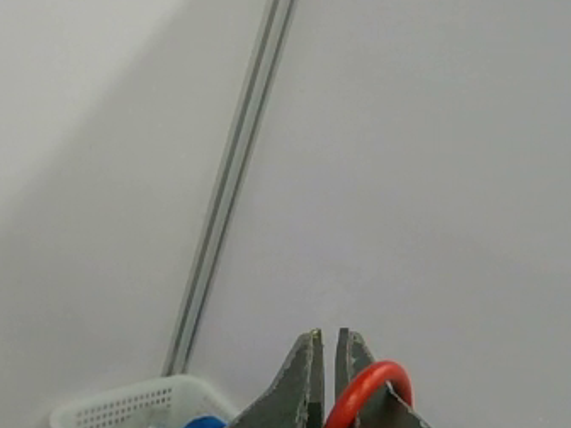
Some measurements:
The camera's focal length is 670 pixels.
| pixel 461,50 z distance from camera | 78.2 cm. |
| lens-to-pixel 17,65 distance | 68.6 cm. |
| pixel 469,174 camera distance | 78.4 cm. |
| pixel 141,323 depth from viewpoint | 100.1 cm. |
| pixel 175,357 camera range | 108.7 cm. |
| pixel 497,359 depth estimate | 77.8 cm. |
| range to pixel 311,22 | 90.3 cm. |
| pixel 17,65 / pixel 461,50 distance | 48.1 cm. |
